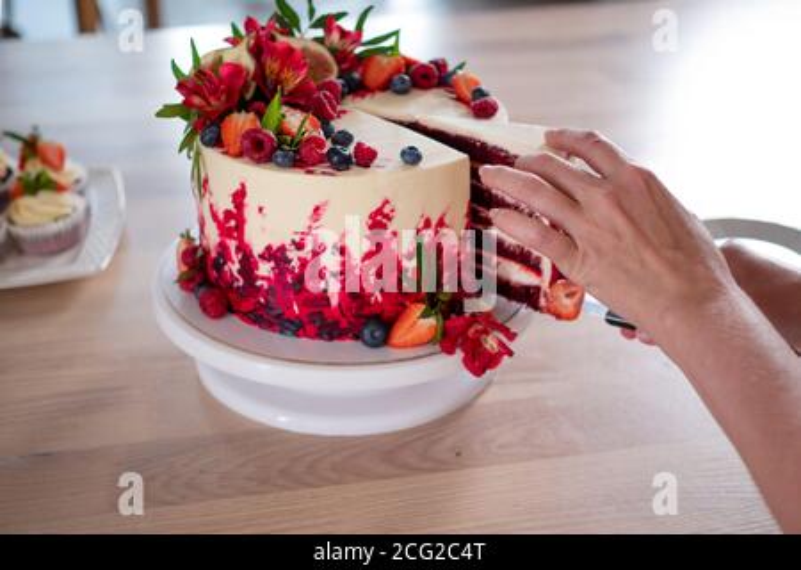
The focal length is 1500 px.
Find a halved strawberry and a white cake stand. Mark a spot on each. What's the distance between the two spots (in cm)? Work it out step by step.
Halved strawberry: at (412, 328), depth ≈ 103.7 cm
White cake stand: at (314, 373), depth ≈ 101.5 cm
Difference in the image plane ≈ 7.3 cm
Depth difference = 103.7 - 101.5 = 2.2 cm
Total distance = sqrt(difference in the image plane^2 + depth difference^2) = sqrt(7.3^2 + 2.2^2) = 7.6 cm
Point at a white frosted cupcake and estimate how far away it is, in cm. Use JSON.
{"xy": [47, 221], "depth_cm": 128.2}
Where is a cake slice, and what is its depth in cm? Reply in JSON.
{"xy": [483, 198], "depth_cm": 114.0}
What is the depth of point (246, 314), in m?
1.079
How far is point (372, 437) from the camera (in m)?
1.055
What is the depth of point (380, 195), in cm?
102.8
